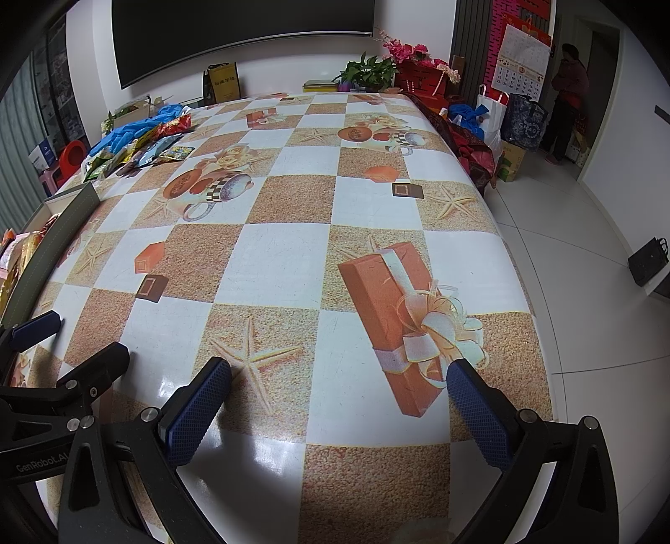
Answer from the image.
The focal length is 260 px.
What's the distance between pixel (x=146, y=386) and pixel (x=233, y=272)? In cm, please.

8.4

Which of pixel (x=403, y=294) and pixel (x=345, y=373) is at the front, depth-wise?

pixel (x=345, y=373)

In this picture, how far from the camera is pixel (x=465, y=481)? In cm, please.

7.7

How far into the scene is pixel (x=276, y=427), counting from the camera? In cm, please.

9.5

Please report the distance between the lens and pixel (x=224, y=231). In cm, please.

16.6

